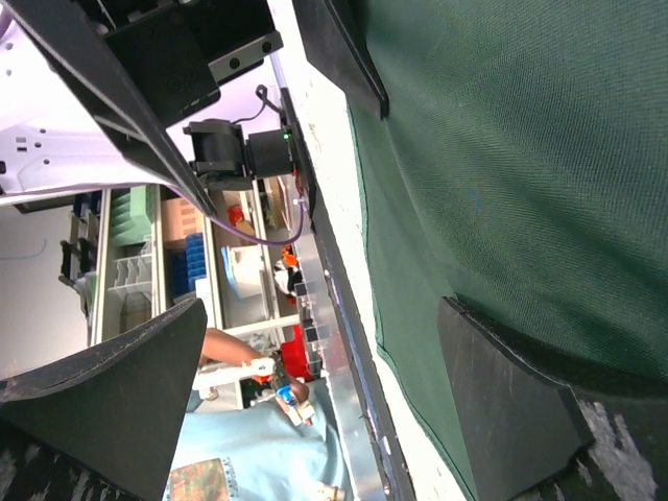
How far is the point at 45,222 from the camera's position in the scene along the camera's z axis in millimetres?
2752

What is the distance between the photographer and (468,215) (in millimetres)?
134

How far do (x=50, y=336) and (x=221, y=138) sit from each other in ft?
8.257

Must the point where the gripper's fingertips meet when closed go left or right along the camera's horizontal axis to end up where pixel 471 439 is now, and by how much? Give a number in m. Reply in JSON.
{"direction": "right", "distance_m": 0.044}

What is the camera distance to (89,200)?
274.9 cm

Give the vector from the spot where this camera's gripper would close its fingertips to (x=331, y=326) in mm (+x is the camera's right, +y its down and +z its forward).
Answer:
(-2, 90, 464)

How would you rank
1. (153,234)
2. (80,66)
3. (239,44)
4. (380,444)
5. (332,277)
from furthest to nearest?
(153,234) > (332,277) > (380,444) > (239,44) > (80,66)

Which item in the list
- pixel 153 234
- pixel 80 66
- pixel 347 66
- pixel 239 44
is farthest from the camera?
pixel 153 234

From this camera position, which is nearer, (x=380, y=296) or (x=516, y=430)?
(x=516, y=430)

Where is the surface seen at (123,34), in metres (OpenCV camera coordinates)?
(-0.095, -0.097, 0.181)

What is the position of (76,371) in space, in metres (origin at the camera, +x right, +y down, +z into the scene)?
(-0.053, 0.024, 0.083)

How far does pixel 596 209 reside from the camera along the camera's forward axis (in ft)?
0.267

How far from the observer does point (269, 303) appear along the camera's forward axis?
2.265m

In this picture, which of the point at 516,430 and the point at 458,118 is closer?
the point at 516,430

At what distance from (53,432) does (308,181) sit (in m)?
0.446

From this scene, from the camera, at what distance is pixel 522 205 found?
10.4cm

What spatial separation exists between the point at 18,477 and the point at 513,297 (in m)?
0.117

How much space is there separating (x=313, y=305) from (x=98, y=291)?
1878 mm

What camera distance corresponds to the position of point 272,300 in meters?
2.273

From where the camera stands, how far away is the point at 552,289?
100mm

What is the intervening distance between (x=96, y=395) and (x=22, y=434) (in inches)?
0.75

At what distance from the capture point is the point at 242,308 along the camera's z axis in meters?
2.395

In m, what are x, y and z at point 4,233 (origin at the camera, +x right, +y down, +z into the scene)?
(-2.231, -0.130, 2.720)

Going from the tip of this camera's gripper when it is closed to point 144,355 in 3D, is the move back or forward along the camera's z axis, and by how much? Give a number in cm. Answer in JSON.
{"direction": "back", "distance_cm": 4.7}

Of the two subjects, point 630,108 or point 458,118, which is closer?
point 630,108

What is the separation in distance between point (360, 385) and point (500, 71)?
37.6cm

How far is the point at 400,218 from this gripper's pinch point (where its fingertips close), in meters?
0.071
